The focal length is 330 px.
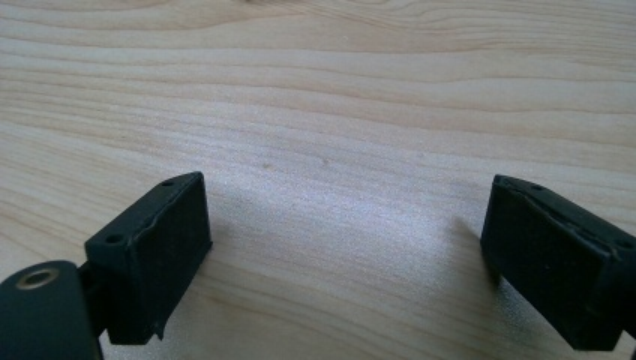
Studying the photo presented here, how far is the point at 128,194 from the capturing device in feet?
0.35

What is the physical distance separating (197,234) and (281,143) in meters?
0.05

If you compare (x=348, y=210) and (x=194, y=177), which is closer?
(x=194, y=177)

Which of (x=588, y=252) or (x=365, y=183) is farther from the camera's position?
(x=365, y=183)

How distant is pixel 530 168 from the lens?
11.1 cm

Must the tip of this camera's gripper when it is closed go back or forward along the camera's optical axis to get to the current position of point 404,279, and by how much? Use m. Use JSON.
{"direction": "back", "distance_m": 0.017}

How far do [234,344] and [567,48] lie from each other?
0.559 feet

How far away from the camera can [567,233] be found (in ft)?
0.21

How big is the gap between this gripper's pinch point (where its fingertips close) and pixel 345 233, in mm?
15

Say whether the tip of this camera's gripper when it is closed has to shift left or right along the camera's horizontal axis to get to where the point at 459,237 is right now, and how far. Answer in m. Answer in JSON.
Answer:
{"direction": "right", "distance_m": 0.035}

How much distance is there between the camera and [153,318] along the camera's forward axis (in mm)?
64

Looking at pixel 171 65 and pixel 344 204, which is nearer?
pixel 344 204

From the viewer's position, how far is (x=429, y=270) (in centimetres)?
9.6

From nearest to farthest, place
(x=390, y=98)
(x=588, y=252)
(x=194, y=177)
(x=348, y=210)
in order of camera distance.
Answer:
1. (x=588, y=252)
2. (x=194, y=177)
3. (x=348, y=210)
4. (x=390, y=98)

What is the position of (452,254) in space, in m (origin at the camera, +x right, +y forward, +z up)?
(0.041, 0.098, -0.023)

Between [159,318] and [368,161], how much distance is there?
0.08 meters

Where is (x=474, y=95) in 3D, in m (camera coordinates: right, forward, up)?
(0.061, 0.126, 0.033)

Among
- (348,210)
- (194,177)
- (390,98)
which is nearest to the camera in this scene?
(194,177)

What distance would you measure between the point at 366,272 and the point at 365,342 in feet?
0.06

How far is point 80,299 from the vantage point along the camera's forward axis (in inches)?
1.94

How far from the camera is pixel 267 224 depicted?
0.10 meters

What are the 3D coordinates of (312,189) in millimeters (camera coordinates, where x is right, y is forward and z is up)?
(-2, 108, -3)

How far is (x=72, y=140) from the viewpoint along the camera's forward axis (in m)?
0.12

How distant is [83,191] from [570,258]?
13.5 cm

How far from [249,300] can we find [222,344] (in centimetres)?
1.3

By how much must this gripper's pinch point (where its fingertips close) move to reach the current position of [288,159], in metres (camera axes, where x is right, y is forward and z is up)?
(-0.019, 0.000, 0.013)

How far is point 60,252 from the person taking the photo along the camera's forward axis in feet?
0.32
